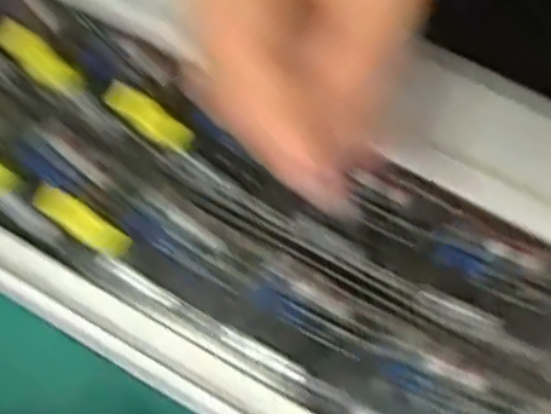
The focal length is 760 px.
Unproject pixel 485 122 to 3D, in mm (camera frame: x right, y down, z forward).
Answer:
(77, -31, 277)

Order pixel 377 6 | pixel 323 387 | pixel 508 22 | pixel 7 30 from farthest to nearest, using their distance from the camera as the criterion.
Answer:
pixel 508 22 > pixel 7 30 > pixel 323 387 > pixel 377 6

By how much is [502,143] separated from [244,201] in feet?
0.32

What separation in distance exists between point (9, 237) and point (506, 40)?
0.29 meters

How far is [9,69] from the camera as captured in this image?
0.978 ft

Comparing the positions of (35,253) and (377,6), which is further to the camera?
(35,253)

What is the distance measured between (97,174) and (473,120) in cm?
14.4

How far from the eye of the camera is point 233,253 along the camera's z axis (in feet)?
0.93

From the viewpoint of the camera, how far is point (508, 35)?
0.42m

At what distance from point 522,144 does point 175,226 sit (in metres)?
0.13

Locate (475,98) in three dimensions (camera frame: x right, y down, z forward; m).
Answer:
(0.074, -0.040, 0.277)

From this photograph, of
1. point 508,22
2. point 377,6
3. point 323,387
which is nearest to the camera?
point 377,6

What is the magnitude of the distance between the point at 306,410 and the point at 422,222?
80mm

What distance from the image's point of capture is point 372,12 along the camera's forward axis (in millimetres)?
225

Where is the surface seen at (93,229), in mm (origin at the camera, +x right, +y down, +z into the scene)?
(-68, 8, 285)

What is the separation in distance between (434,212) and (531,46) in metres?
0.20

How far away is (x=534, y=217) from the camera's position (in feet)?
0.90

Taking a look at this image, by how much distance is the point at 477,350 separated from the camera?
0.879 feet

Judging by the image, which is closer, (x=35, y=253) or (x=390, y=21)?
(x=390, y=21)

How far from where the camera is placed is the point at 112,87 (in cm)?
28.6

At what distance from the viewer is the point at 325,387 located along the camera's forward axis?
269 millimetres

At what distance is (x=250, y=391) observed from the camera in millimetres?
269
